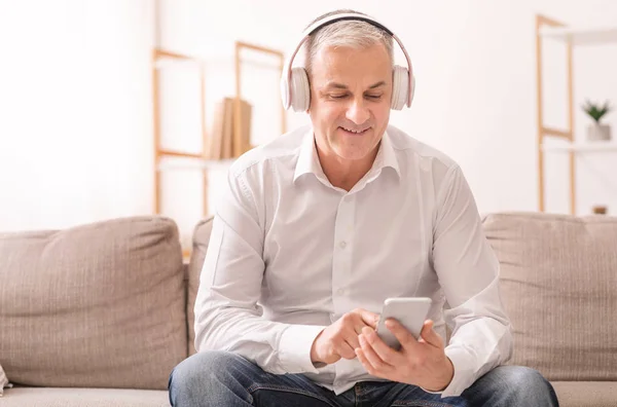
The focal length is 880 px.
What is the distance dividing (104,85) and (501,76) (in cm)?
180

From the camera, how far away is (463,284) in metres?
1.44

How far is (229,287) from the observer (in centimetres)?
148

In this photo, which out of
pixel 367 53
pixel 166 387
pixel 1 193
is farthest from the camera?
pixel 1 193

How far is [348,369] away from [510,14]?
8.53ft

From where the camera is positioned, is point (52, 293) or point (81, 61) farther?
point (81, 61)

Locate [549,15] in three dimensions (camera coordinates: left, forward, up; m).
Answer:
(-0.99, 3.62, 0.77)

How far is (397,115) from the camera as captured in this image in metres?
3.93

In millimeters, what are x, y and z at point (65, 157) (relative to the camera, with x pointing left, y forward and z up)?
(1066, 3859, 201)

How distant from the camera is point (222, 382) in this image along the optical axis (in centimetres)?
131

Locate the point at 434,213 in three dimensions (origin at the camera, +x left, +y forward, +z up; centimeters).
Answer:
(-22, 152, -2)

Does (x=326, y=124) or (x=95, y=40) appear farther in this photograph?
(x=95, y=40)

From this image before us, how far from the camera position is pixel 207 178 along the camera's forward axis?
4.32 m

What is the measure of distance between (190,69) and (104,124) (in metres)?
0.48

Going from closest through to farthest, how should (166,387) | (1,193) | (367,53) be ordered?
(367,53) → (166,387) → (1,193)

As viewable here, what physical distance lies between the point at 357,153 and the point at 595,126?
6.13ft

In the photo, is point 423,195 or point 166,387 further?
point 166,387

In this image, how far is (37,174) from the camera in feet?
12.3

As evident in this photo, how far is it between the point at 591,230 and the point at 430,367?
0.84m

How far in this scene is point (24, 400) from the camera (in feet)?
5.87

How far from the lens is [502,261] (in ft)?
6.34

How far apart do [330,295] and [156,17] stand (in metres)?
3.21

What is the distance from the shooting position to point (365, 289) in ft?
5.01
